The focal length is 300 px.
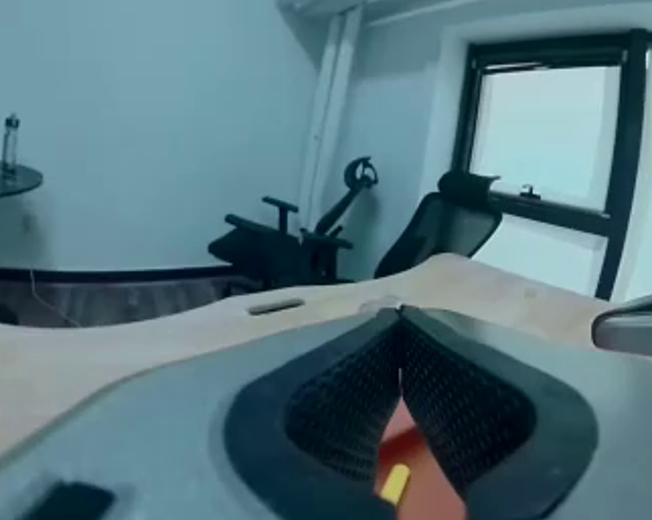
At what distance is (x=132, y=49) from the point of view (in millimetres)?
1342

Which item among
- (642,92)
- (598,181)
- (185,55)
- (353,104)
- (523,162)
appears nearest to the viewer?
(642,92)

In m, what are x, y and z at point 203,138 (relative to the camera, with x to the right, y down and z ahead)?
(-0.781, -0.702, 1.773)

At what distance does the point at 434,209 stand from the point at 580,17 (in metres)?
1.102

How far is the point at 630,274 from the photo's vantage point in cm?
96.9

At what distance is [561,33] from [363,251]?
1637 millimetres

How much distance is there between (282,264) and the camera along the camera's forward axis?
1498mm

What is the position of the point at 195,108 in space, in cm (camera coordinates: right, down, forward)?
(-82.6, -85.7, 166.9)

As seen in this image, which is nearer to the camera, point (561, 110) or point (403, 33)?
point (561, 110)

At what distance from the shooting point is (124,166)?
63.46 inches

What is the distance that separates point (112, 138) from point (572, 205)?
2.412 m

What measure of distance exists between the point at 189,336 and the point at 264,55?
190.7 centimetres

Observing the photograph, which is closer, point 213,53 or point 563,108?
point 563,108

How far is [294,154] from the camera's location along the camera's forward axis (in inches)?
84.11

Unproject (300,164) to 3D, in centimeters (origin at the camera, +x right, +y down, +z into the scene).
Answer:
(-20.0, -68.4, 219.5)

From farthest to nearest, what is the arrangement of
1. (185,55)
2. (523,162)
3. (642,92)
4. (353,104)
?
(353,104)
(185,55)
(523,162)
(642,92)

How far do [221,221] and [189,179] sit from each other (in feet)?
1.167

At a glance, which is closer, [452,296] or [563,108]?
[452,296]

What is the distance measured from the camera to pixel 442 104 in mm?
1351

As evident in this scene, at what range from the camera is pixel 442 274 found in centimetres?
84.8

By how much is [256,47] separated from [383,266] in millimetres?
1590

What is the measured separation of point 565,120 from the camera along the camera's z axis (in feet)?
3.454

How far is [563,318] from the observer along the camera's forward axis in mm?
603
